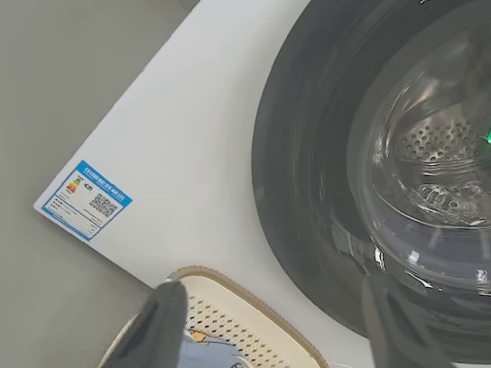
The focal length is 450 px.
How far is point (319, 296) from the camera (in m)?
0.507
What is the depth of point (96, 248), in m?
0.530
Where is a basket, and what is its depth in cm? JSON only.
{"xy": [228, 313], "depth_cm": 56.0}
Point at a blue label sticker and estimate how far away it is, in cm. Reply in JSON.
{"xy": [88, 200], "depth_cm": 48.7}
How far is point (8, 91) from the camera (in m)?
0.586
